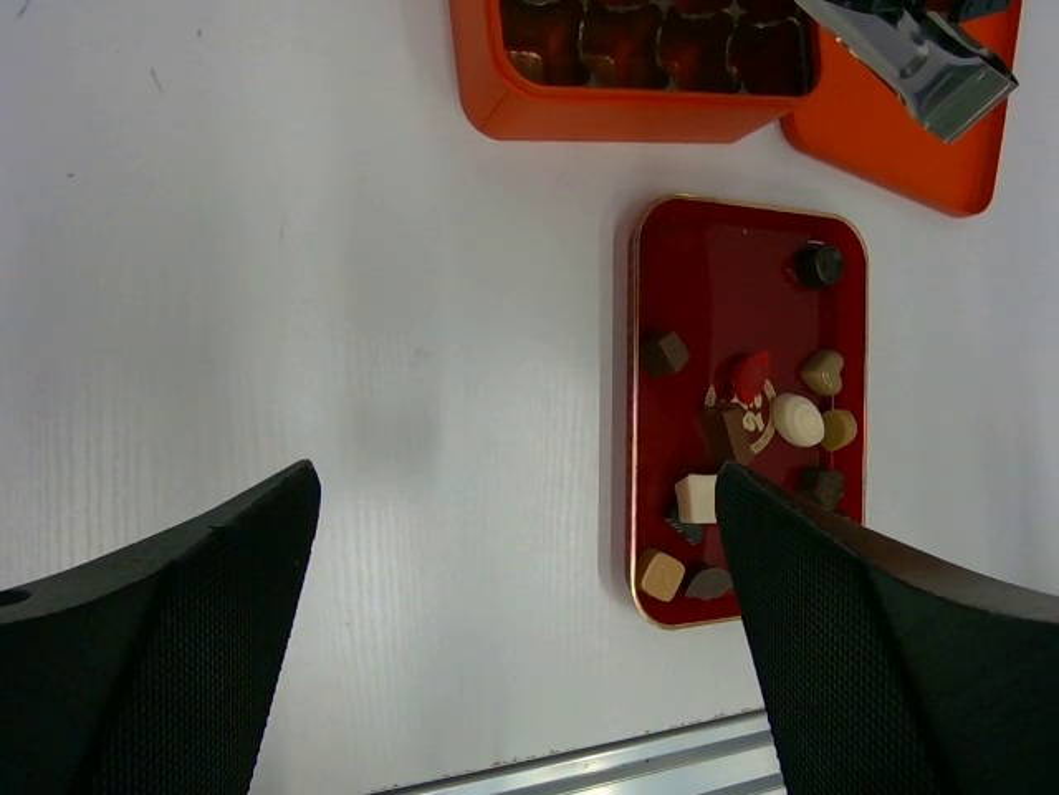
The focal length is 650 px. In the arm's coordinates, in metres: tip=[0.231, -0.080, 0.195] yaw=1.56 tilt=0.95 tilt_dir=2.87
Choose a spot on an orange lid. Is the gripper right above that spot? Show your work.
Orange lid: at (851, 123)
Where the gripper would land: (390, 447)
Error right in the picture ≈ 0.291 m
Error up in the picture ≈ 0.206 m
Picture right, in the arm's axes = (cos(yaw), sin(yaw)) = (cos(1.56), sin(1.56)) = (0.011, 1.000)
Picture up, in the arm's axes = (-sin(yaw), cos(yaw)) = (-1.000, 0.011)
Move = error right × picture right + error up × picture up = 0.291 × (0.011, 1.000) + 0.206 × (-1.000, 0.011) = (-0.203, 0.293) m
Goal = tip + move = (0.231, -0.080) + (-0.203, 0.293) = (0.028, 0.213) m
Distance to move = √((-0.203)² + 0.293²) = 0.356 m
Lined up (within 0.02 m)? 0.356 ≥ 0.02, so no
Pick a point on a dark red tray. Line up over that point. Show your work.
Dark red tray: at (712, 277)
Where the gripper would land: (390, 447)
Error right in the picture ≈ 0.185 m
Error up in the picture ≈ 0.098 m
Picture right, in the arm's axes = (cos(yaw), sin(yaw)) = (cos(1.56), sin(1.56)) = (0.011, 1.000)
Picture up, in the arm's axes = (-sin(yaw), cos(yaw)) = (-1.000, 0.011)
Move = error right × picture right + error up × picture up = 0.185 × (0.011, 1.000) + 0.098 × (-1.000, 0.011) = (-0.096, 0.186) m
Goal = tip + move = (0.231, -0.080) + (-0.096, 0.186) = (0.135, 0.106) m
Distance to move = √((-0.096)² + 0.186²) = 0.209 m
Already lined up (within 0.02 m)? 0.209 ≥ 0.02, so no
